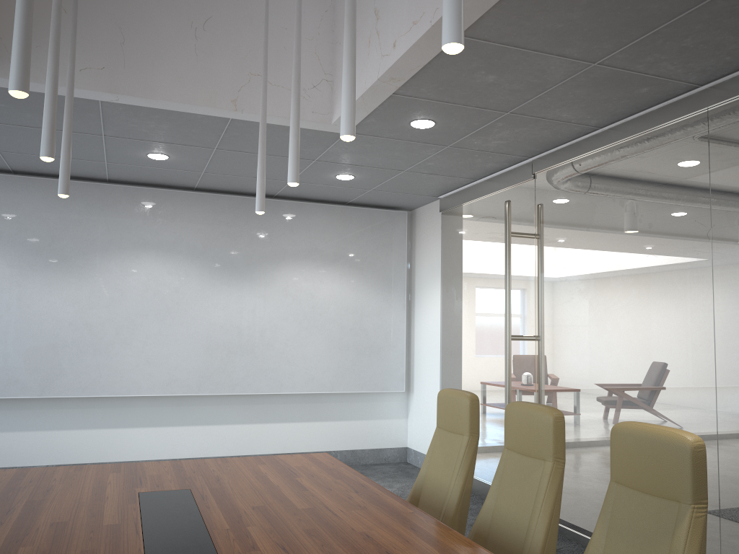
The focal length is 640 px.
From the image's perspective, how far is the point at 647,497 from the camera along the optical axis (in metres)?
2.50

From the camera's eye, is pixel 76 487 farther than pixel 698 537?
Yes

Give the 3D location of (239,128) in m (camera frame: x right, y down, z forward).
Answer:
(-1.12, -1.29, 5.55)

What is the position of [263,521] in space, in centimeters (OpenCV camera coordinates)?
(-47, 110, 287)

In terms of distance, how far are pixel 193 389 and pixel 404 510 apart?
16.8 feet

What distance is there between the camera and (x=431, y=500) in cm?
392

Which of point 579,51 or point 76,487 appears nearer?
point 76,487

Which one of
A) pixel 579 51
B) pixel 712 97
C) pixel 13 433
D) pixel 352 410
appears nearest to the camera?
pixel 579 51

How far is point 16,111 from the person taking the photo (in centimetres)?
522

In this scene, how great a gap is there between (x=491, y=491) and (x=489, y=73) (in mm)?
2671

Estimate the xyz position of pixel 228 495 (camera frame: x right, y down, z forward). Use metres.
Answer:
(-0.73, 1.14, 3.33)

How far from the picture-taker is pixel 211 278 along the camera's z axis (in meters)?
7.85

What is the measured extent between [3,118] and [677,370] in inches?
225

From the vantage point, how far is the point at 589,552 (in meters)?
2.64

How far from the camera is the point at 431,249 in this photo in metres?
8.45

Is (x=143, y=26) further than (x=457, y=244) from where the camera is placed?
No

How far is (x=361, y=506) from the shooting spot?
124 inches

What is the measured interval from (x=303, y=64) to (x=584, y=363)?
11.4ft

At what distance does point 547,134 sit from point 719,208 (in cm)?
169

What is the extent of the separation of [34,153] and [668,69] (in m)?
5.81

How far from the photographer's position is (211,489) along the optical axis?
11.3 feet

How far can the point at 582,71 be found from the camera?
4231mm

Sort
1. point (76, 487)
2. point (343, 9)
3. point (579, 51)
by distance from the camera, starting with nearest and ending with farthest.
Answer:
point (76, 487) → point (579, 51) → point (343, 9)
